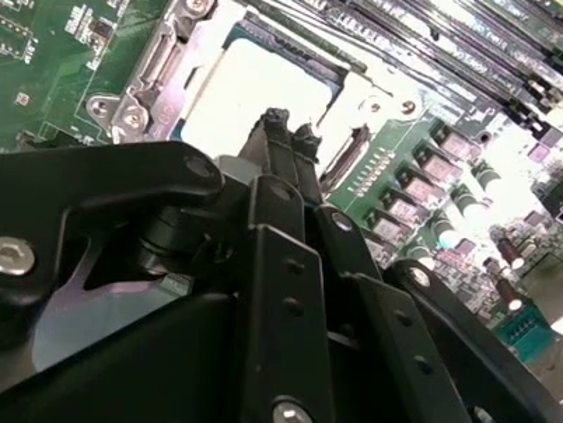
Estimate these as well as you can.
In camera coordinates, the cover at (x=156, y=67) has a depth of 0.181 m.
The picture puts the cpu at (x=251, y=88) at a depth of 0.183 m.
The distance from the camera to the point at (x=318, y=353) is 0.077 m.
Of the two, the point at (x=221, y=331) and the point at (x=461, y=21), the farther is the point at (x=461, y=21).
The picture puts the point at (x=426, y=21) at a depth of 0.182 m.
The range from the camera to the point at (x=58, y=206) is 0.080 m.
